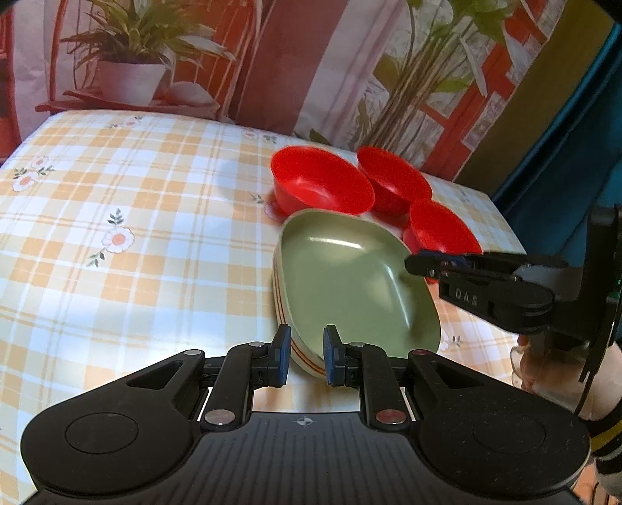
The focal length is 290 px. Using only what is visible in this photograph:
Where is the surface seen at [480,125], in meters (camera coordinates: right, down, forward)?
(0.357, -0.276, 0.460)

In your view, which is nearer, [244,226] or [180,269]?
[180,269]

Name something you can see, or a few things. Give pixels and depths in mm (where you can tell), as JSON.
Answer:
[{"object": "plates", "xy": [353, 285]}, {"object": "checked tablecloth", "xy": [135, 233], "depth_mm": 220}]

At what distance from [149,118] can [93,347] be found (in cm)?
33.0

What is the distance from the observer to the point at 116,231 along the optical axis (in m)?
0.213

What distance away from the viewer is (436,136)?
484 millimetres

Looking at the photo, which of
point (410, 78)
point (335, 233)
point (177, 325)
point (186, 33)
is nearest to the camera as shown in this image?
point (177, 325)

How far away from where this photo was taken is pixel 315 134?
1.629ft

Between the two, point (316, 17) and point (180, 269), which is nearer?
point (180, 269)

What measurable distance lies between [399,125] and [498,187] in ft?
1.380

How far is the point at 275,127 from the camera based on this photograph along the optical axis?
1.579 ft

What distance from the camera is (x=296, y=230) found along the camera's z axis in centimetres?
22.6

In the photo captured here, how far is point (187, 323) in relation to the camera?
19.2 cm

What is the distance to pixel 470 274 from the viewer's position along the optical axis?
0.165 m

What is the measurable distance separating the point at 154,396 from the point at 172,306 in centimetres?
14.5

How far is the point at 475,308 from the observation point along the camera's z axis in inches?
5.97

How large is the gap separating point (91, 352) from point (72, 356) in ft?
0.055

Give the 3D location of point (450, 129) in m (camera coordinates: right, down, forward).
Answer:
(0.288, -0.258, 0.475)
